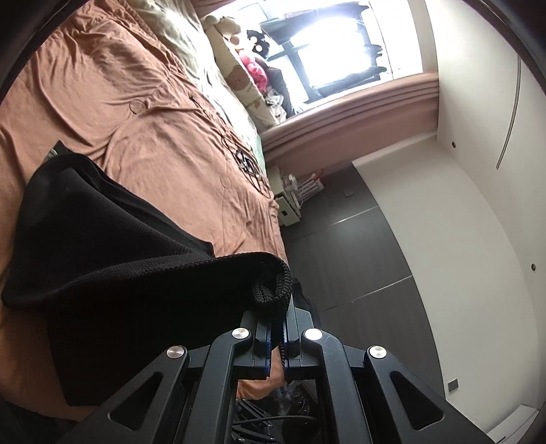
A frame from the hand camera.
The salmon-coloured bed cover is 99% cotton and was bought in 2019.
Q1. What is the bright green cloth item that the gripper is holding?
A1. The cloth item is black, not green.

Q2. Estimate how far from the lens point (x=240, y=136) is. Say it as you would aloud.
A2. nine hundred seventy-two millimetres

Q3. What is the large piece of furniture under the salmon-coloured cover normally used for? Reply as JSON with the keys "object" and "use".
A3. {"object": "bed", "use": "sleeping or resting"}

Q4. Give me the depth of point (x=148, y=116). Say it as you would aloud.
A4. three hundred eighty-one millimetres

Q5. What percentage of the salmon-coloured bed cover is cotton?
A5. The salmon-coloured bed cover is 99% cotton.

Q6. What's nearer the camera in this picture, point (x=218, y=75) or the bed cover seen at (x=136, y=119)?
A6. the bed cover seen at (x=136, y=119)

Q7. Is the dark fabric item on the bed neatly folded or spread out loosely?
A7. It is spread out loosely across the bed.

